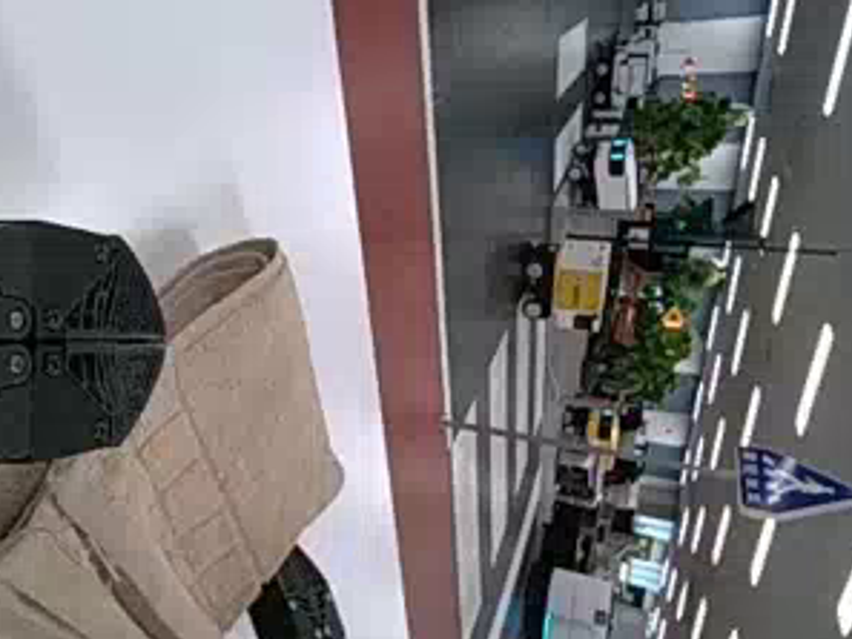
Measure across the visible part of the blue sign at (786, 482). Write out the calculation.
Real span ≈ 47.0 cm
Opposite edges: (738, 482), (844, 482)
Span in the image = 844 - 738 = 106 px
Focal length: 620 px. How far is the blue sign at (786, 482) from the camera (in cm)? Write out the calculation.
Depth = focal length × real span / span in the image = 620 × 47.0 / 106 = 274.9 cm
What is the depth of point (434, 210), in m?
3.337
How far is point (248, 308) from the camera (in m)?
0.302
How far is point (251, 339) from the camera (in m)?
0.309
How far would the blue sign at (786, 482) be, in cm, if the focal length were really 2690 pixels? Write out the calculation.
Depth = focal length × real span / span in the image = 2690 × 47.0 / 106 = 1192.7 cm
